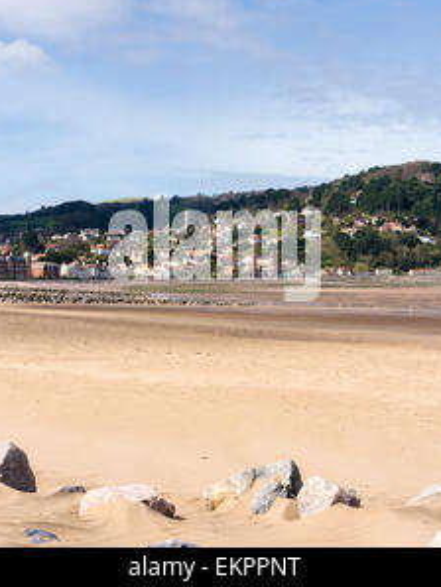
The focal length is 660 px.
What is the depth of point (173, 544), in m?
4.250
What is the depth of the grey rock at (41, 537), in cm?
459.8
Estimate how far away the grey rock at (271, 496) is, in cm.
571.9
